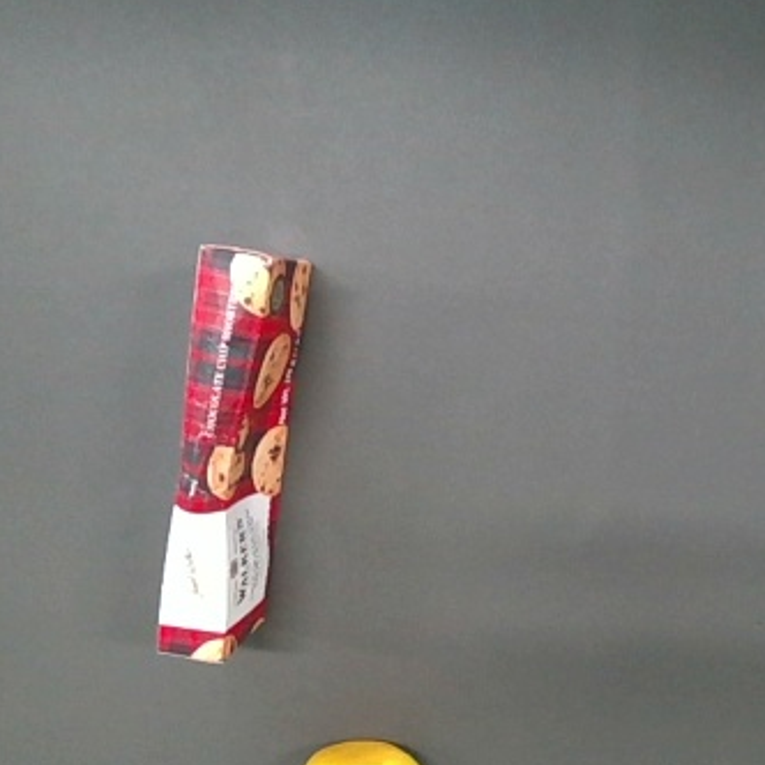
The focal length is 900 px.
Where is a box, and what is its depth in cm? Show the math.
Position in the image: (250, 309)
Endpoints: (203, 660), (256, 253)
Apparent size = sqrt((256 - 203)**2 + (660 - 253)**2) = 410 px
Actual size ~ 22.4 cm
Distance from the camera = focal length * actual size / apparent size = 900 * 22.4 / 410 = 49.2 cm
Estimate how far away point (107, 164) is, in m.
0.523
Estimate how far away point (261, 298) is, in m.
0.466
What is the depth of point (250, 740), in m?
0.597
